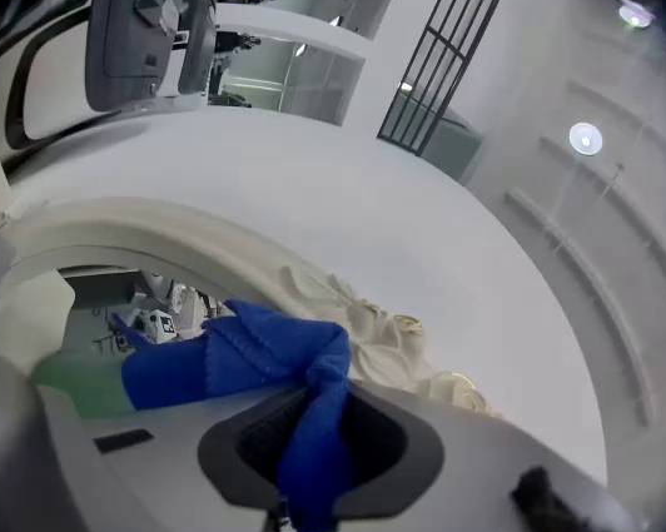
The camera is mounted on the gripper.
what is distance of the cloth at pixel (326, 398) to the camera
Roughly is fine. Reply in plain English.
Its depth is about 8 cm.
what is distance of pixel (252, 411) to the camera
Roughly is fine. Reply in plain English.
Its depth is about 6 cm.
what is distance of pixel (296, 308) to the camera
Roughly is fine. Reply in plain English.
Its depth is about 12 cm.
